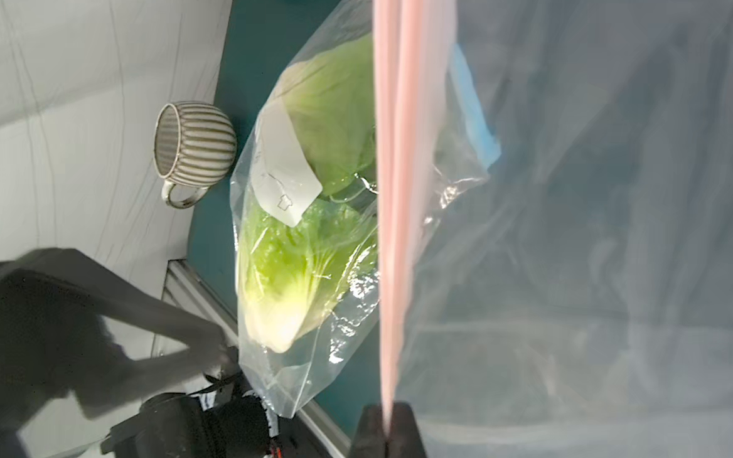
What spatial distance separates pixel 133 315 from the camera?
0.180m

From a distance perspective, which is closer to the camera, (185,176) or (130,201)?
(185,176)

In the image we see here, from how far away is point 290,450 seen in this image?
1.503 feet

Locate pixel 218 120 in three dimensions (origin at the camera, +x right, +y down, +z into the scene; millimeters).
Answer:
(-191, -134, 548)

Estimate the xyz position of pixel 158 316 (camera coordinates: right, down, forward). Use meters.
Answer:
(-0.085, 0.033, 0.182)

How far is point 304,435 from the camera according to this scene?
1.457 ft

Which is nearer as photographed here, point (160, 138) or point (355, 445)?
point (355, 445)

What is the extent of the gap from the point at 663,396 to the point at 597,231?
94 millimetres

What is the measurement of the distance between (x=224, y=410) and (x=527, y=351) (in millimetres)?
312

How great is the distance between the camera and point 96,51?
0.531m

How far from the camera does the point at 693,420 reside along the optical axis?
23.6 centimetres

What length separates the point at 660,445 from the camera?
0.248 meters

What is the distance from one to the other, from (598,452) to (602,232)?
0.128 metres

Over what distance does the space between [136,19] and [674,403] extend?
66.1cm

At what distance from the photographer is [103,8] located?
1.692 feet

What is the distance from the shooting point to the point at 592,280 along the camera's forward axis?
0.271 meters

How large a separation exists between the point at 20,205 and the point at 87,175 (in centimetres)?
7.9

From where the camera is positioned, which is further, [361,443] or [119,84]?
[119,84]

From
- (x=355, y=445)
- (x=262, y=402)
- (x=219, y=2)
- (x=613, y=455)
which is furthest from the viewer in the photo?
(x=219, y=2)

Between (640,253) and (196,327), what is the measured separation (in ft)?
0.812

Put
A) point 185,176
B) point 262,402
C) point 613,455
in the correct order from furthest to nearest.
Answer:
point 185,176, point 262,402, point 613,455

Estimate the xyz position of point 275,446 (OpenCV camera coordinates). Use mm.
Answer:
(-94, 210, 467)

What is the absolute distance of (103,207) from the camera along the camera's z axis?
0.606 meters
